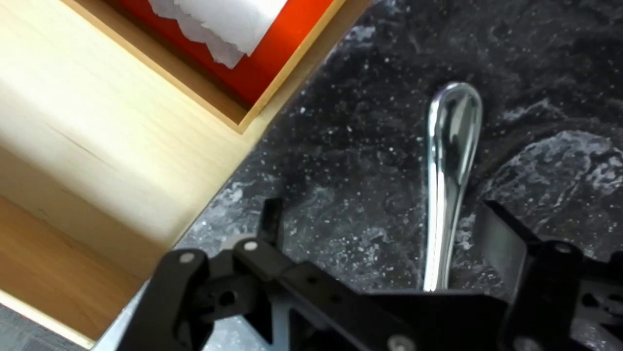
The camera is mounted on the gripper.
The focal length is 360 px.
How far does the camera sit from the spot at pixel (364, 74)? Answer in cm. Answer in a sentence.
The range from the camera to the spot at pixel (364, 74) is 14.7 cm.
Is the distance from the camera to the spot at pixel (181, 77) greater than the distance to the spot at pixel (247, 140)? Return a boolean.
false
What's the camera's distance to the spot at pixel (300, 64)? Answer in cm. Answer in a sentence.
The z-distance from the camera to the spot at pixel (300, 64) is 25.1 cm.
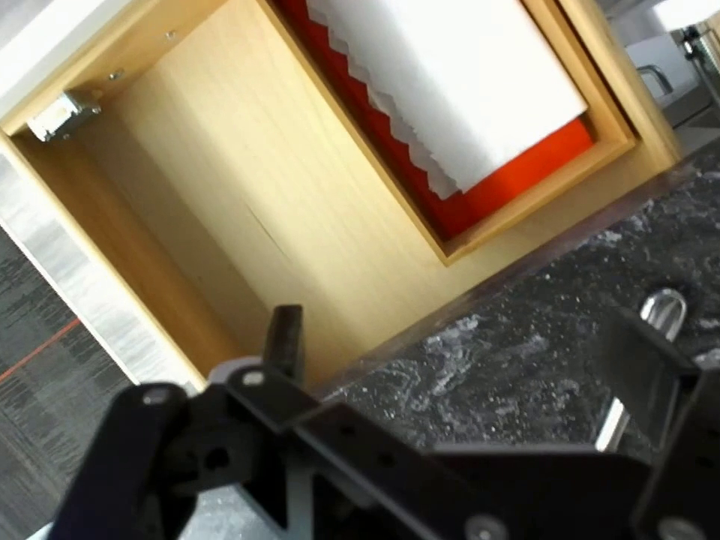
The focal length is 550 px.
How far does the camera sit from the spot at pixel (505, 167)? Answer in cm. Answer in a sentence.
The range from the camera to the spot at pixel (505, 167) is 42.6 cm.
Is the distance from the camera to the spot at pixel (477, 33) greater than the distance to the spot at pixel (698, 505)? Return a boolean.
true
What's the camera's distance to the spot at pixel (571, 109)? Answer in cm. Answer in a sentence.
The z-distance from the camera to the spot at pixel (571, 109) is 39.6 cm.
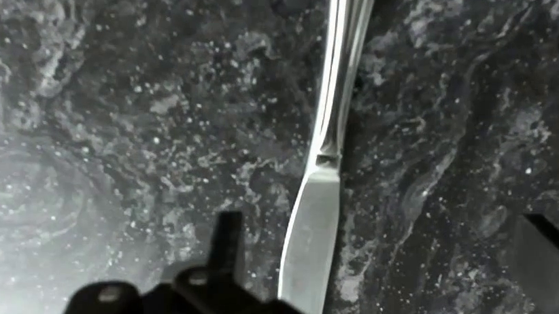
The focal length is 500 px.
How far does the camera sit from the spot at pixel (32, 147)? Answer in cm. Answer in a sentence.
The range from the camera to the spot at pixel (32, 147) is 18.7 cm.
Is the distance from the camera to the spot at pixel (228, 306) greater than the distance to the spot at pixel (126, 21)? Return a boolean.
false
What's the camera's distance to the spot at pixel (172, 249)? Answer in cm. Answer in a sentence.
The z-distance from the camera to the spot at pixel (172, 249) is 20.5 cm.
